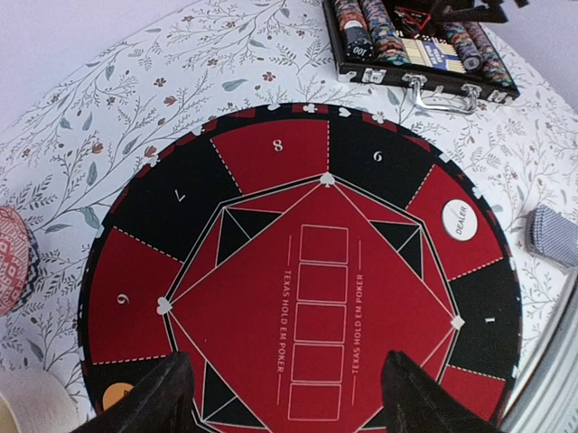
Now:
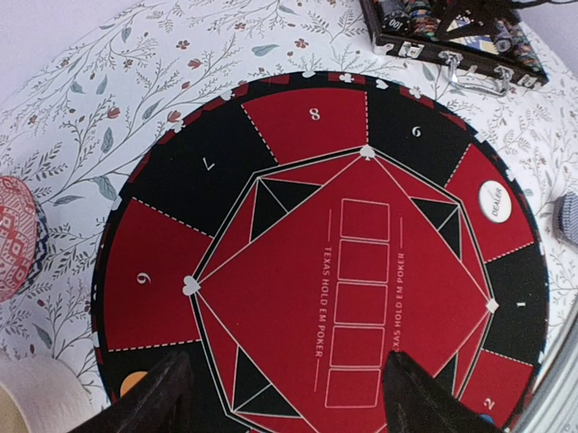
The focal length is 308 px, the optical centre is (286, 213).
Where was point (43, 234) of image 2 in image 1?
[35, 258]
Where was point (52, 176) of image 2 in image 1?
[44, 206]
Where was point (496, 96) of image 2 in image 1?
[464, 115]
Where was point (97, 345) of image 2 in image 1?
[82, 359]
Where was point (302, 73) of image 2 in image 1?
[267, 106]
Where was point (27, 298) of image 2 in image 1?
[22, 316]
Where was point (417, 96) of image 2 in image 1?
[380, 122]
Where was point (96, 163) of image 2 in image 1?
[82, 195]
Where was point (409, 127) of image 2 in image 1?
[371, 152]
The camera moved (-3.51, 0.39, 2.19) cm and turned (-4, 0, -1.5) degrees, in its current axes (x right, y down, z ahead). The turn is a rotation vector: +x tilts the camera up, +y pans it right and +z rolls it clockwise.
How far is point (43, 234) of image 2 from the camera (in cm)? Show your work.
Match in image 1: (35, 258)
Lens distortion: too large to triangulate
Estimated depth ≈ 20.5 cm
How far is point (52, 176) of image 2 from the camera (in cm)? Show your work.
Match in image 1: (44, 206)
Lens distortion: too large to triangulate
Estimated depth ≈ 26.2 cm
